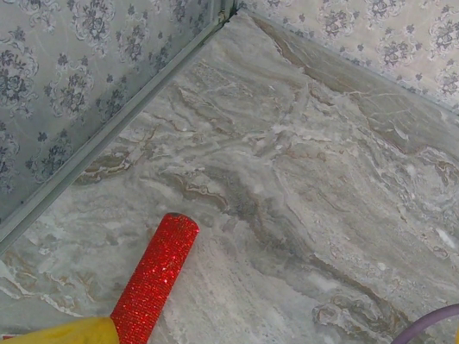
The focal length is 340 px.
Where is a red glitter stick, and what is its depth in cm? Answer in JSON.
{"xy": [154, 294], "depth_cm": 29.9}
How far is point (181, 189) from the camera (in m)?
0.394
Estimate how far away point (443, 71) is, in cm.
57.3
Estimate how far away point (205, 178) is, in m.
0.409
